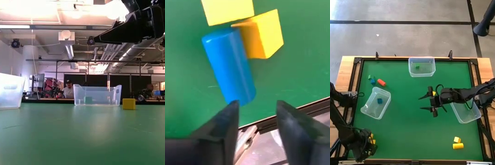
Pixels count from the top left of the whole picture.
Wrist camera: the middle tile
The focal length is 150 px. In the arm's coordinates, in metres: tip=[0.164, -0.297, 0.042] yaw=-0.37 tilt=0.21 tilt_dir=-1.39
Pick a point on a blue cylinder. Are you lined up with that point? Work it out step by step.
Blue cylinder: at (229, 65)
Going straight down, the gripper lands at: (253, 85)
Gap right in the image ≈ -0.019 m
Gap up in the image ≈ 0.022 m
Image right, in the arm's axes = (cos(yaw), sin(yaw)) = (cos(-0.37), sin(-0.37)) = (0.932, -0.362)
Image up, in the arm's axes = (-sin(yaw), cos(yaw)) = (0.362, 0.932)
Move = gap right × image right + gap up × image up = -0.019 × (0.932, -0.362) + 0.022 × (0.362, 0.932) = (-0.010, 0.027) m
Goal = tip + move = (0.164, -0.297) + (-0.010, 0.027) = (0.154, -0.270) m
Distance to move = √((-0.010)² + 0.027²) = 0.029 m
Lined up (within 0.02 m)? 0.029 ≥ 0.02, so no
